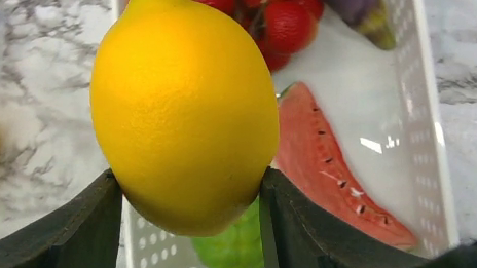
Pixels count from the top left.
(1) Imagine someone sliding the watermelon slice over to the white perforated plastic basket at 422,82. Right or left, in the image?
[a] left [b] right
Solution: [b]
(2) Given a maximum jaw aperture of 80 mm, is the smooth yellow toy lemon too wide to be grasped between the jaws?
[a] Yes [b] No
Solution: [b]
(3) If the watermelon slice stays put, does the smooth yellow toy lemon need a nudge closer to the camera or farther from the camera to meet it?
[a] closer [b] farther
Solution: [b]
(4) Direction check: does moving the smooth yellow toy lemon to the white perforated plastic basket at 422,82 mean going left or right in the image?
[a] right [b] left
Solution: [a]
